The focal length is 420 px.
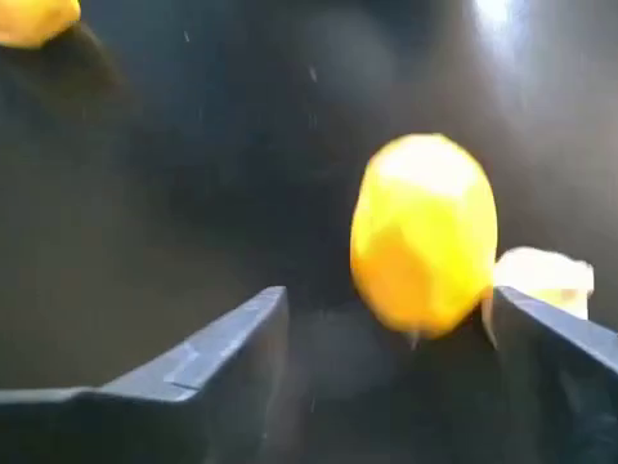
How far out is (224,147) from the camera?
19.8cm

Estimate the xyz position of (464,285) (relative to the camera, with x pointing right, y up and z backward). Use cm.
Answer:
(4.4, -1.5, -11.5)

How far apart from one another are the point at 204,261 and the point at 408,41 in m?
0.16

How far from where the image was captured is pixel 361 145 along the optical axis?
19.2 cm

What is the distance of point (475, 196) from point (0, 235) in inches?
7.40

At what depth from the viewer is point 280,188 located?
7.26 inches

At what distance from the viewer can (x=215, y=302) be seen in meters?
0.16

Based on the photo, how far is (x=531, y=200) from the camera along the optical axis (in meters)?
0.17

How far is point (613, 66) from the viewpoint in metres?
0.20

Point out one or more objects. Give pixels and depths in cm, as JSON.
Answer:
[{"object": "lemon", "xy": [424, 232], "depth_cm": 11.1}, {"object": "garlic bulb", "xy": [542, 280], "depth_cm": 12.7}]

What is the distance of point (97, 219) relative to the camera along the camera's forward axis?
18.6cm

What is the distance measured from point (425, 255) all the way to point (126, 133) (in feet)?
0.53

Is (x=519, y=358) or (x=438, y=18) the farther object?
(x=438, y=18)

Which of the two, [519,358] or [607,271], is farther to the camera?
[607,271]

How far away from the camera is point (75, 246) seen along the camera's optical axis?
18.0 cm

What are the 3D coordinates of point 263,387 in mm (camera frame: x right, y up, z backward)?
(-9, -32, -89)

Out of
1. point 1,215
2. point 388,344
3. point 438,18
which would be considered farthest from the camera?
point 438,18

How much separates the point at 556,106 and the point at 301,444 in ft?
0.62
